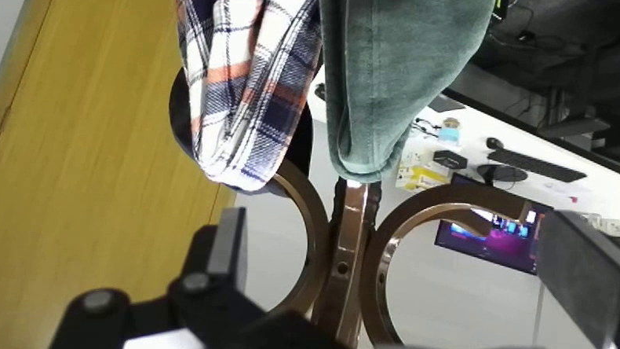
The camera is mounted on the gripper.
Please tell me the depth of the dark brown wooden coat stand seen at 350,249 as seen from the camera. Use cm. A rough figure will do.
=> 45 cm
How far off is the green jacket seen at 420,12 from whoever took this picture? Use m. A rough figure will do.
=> 0.32 m
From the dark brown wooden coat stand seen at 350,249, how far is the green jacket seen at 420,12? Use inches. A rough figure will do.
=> 8 in
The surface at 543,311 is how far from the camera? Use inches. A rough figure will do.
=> 125 in
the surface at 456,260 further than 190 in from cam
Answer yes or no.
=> no
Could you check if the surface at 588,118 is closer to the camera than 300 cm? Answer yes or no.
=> yes
